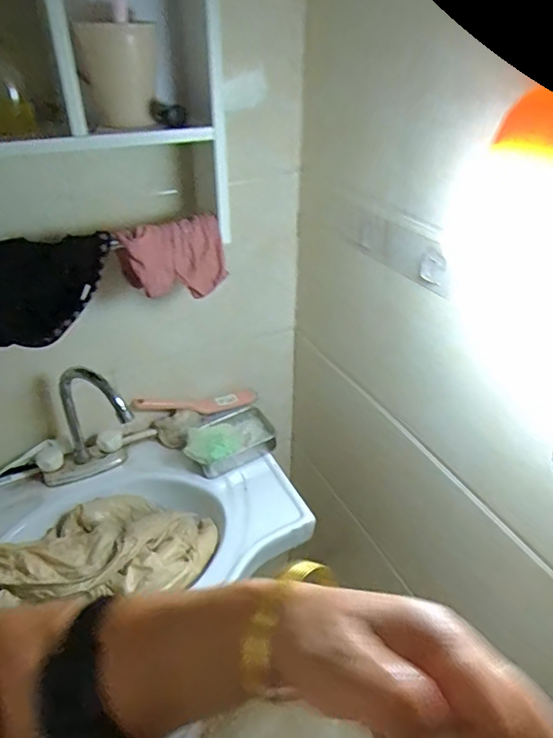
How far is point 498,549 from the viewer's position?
807mm

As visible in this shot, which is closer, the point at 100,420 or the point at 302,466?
the point at 100,420

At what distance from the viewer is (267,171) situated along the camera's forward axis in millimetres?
816

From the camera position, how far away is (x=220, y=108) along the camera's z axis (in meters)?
0.622

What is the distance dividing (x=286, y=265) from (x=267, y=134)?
8.87 inches

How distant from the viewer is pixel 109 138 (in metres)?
0.586

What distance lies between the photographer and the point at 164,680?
0.248 metres

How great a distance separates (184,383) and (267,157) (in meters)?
0.443

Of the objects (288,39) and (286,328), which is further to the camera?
(286,328)

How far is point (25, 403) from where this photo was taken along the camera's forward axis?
0.775 metres

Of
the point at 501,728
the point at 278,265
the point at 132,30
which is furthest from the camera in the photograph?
the point at 278,265

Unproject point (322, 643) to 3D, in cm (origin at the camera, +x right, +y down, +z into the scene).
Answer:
(1.7, 9.9, 18.1)

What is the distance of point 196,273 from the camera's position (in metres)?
0.721

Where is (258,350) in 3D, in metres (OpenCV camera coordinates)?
(-0.036, -0.037, 1.023)

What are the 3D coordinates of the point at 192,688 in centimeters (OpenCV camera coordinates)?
(-4.1, 15.7, 24.6)

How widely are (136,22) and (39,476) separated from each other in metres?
0.677

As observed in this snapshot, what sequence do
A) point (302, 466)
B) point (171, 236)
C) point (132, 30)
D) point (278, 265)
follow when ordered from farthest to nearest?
point (302, 466) → point (278, 265) → point (171, 236) → point (132, 30)

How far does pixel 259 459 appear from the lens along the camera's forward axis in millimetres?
878

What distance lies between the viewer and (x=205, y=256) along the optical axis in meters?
0.715

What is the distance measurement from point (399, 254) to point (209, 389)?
1.658 ft

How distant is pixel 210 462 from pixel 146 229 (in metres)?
0.383

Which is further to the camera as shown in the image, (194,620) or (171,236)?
(171,236)

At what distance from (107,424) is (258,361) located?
325mm
